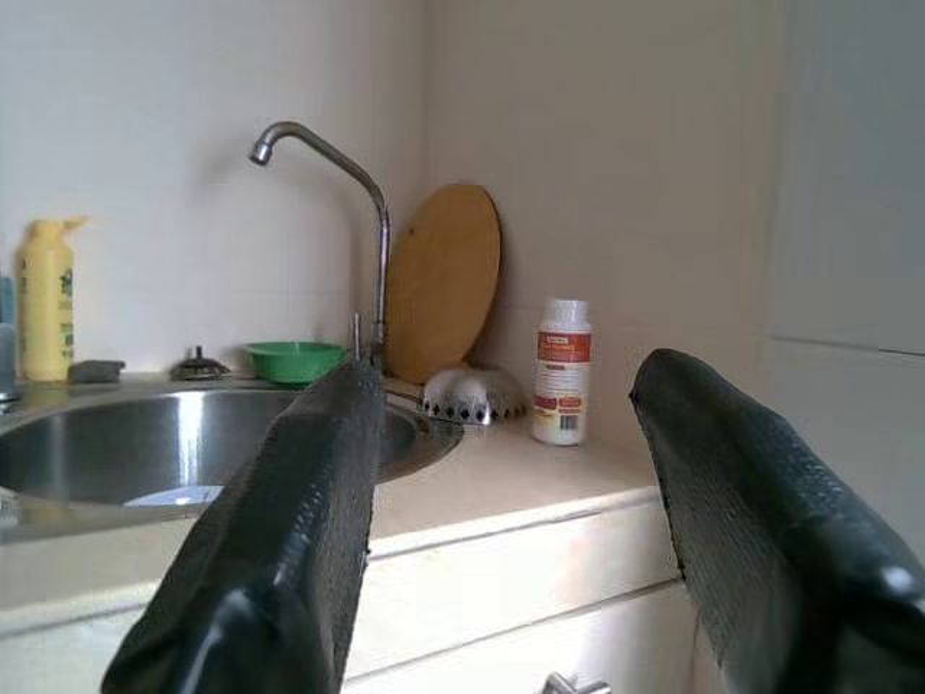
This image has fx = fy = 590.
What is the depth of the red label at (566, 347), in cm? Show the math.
True size ≈ 4.7 cm
Edges: (538, 347), (590, 347)
Size in pixels = 590 - 538 = 52 px
Depth = focal length × true size / size in pixels = 590 × 4.7 / 52 = 53.3 cm
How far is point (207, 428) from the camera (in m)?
0.704
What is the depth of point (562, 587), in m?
0.385
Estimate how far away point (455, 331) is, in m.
0.747
